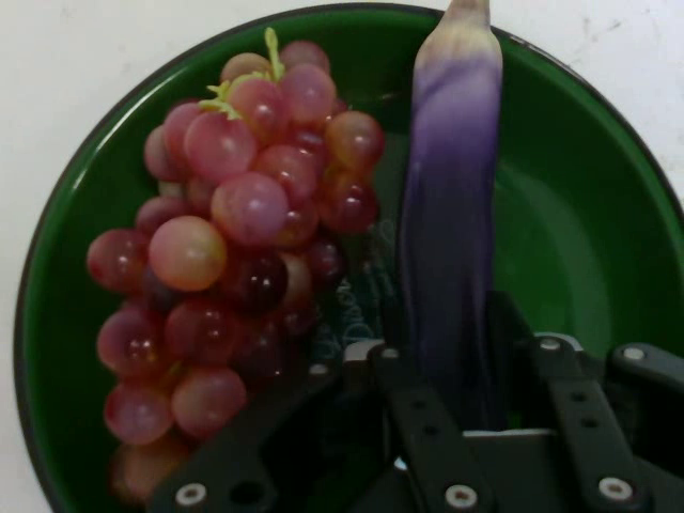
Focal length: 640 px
Point to the red grapes, then give the depth in cm. Write 'absent' for anything that's not in the picture.
Answer: (235, 247), 18 centimeters
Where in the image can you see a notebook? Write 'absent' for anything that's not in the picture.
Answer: absent
At what distance from the camera does the point at (182, 118) appear? Round it.
Answer: 19 centimeters
Where in the image do you see the eggplant, and how far from the camera (in cm)? Write 'absent' for anything that's not in the picture.
Answer: (449, 214), 19 centimeters
